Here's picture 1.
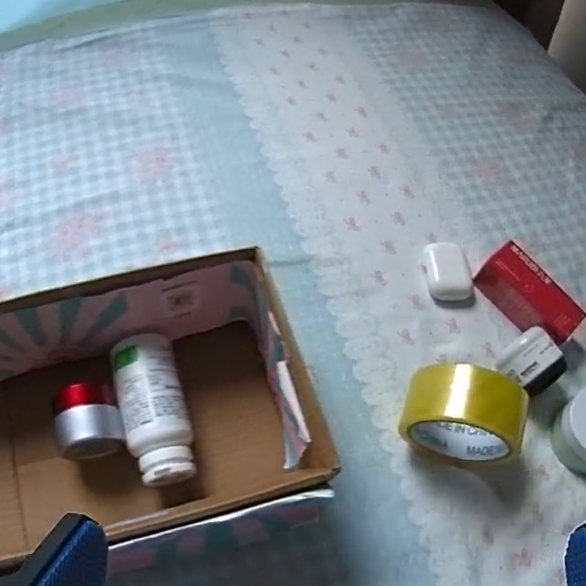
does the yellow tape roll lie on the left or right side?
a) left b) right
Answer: b
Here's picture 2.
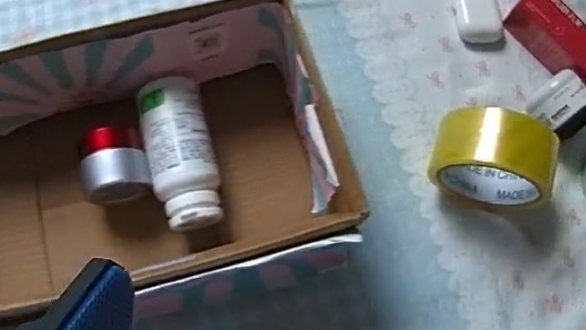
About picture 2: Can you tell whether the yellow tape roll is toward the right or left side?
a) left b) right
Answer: b
